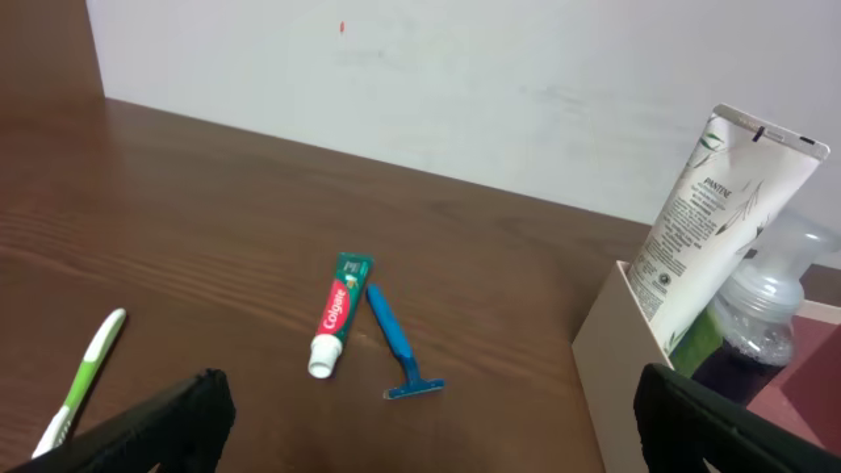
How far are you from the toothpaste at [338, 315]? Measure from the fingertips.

23.0 cm.

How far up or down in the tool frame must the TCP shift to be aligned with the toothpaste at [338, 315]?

11.8 cm down.

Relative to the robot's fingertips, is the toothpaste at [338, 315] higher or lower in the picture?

Higher.

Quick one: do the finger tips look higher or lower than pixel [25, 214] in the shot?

Lower.

